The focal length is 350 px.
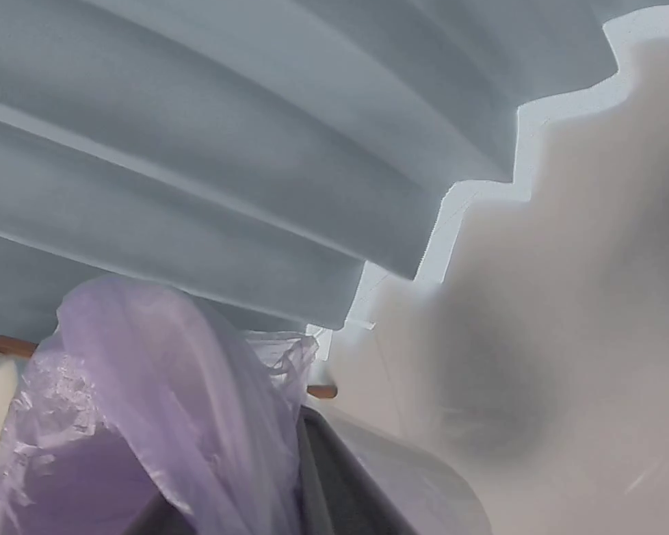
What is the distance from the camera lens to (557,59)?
1.331ft

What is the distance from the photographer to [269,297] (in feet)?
2.031

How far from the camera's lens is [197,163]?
0.377m

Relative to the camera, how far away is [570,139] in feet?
1.564

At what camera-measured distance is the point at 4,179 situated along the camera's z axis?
0.349 m

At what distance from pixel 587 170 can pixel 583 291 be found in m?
0.170

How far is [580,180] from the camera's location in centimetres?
45.7

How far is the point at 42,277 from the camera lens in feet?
1.614

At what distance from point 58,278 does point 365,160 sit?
56.4 cm

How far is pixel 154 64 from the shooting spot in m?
0.329

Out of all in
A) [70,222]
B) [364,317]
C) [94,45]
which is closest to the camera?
[94,45]

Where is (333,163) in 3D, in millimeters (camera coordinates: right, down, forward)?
(1, -145, 485)

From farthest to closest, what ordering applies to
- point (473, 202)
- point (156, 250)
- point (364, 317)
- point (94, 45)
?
point (364, 317) > point (473, 202) > point (156, 250) > point (94, 45)

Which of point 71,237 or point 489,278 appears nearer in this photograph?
point 71,237

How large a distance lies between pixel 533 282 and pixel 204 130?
1.588ft

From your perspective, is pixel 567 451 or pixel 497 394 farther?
pixel 497 394

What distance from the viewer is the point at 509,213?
0.541 m

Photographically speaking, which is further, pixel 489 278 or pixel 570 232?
pixel 489 278

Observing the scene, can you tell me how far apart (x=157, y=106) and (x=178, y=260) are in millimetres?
251

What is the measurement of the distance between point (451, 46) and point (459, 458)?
57.1cm

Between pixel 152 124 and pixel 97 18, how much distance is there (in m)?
0.142

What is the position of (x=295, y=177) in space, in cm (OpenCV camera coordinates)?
(-4.9, -11.8, 45.6)

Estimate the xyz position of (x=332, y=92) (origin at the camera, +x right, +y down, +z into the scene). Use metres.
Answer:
(0.003, -0.219, 0.416)
